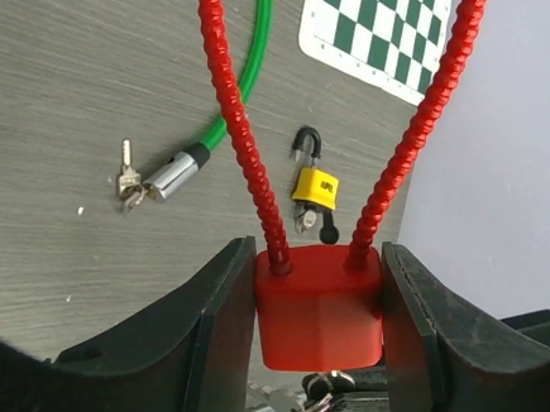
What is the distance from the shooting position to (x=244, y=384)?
0.127 m

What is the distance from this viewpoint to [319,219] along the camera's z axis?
2.001 ft

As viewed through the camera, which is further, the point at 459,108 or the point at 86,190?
the point at 459,108

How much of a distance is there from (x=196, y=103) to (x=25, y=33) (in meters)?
0.141

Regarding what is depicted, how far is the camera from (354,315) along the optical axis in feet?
0.455

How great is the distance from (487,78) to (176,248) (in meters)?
0.552

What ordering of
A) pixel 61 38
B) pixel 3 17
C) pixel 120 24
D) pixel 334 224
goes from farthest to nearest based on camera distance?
1. pixel 334 224
2. pixel 120 24
3. pixel 61 38
4. pixel 3 17

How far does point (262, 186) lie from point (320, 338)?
0.043 metres

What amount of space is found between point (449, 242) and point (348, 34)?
36.2cm

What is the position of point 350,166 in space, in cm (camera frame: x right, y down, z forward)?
(9.2, -4.8, 64.8)

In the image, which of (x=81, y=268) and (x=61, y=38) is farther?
(x=81, y=268)

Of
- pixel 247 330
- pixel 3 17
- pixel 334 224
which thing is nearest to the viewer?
pixel 247 330

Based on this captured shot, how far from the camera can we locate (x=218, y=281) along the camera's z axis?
11.2 centimetres

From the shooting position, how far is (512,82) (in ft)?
2.471

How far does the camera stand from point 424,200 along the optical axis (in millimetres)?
818

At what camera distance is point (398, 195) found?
2.593ft

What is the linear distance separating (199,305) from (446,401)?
0.048 m

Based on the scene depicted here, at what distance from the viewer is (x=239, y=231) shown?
1.692ft

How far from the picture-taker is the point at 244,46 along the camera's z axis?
47.2 centimetres

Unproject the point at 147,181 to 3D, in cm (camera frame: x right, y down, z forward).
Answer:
(-9.2, -1.8, 40.8)

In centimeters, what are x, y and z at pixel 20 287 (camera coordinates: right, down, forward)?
(-16.0, 5.2, 36.4)

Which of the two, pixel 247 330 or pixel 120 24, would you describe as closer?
pixel 247 330

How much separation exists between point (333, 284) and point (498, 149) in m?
0.702
